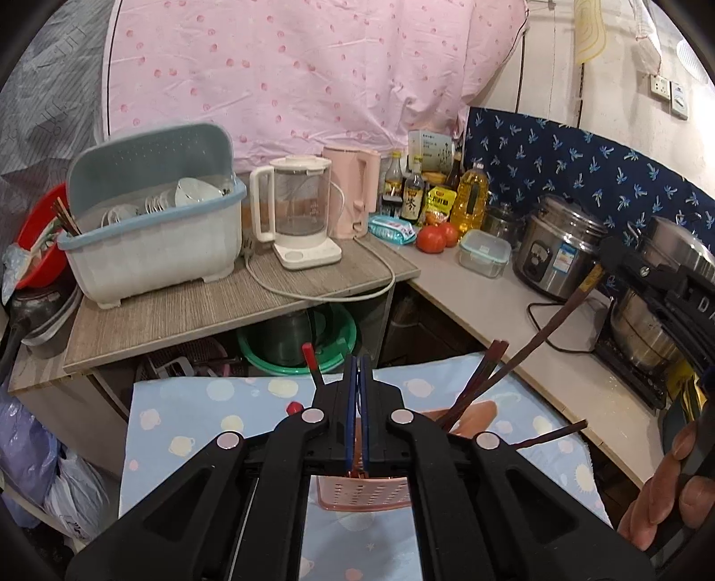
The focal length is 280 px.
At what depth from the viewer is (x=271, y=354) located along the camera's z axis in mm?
713

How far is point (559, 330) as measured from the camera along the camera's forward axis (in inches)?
21.01

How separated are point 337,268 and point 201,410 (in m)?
0.397

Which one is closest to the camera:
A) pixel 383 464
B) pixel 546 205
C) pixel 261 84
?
pixel 383 464

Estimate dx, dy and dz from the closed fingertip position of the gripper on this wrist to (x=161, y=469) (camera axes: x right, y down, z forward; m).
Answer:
(-0.266, 0.208, 0.111)

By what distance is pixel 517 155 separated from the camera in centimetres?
83.5

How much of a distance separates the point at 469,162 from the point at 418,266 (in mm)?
679

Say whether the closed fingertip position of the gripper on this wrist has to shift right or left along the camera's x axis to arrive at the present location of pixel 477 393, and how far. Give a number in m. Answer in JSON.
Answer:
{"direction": "right", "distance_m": 0.110}

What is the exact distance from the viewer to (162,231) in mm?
373

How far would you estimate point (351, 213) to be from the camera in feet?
2.258

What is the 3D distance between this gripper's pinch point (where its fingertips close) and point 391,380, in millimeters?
340

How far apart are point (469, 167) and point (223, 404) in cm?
120.6

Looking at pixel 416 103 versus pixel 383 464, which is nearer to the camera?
pixel 383 464

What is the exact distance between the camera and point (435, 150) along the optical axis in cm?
97.9

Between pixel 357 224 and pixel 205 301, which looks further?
pixel 357 224

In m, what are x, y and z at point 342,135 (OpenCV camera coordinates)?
(-0.047, -0.478, 0.756)

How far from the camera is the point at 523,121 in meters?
0.743

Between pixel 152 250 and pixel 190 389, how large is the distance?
247mm

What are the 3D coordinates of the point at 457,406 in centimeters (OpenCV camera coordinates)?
(9.5, 11.1, 23.5)

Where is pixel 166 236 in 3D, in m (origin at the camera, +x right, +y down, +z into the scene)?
(-0.328, -0.093, 0.383)

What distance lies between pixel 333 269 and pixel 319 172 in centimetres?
20.9

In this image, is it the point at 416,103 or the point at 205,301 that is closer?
the point at 205,301

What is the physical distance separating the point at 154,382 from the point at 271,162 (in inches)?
19.37

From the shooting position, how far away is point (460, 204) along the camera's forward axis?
32.03 inches

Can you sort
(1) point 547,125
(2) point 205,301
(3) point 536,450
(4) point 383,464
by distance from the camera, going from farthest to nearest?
(1) point 547,125 > (2) point 205,301 > (3) point 536,450 > (4) point 383,464

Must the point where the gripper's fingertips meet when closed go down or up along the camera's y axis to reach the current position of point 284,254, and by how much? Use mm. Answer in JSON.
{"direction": "up", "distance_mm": 113}

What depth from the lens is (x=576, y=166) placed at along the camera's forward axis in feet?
2.087
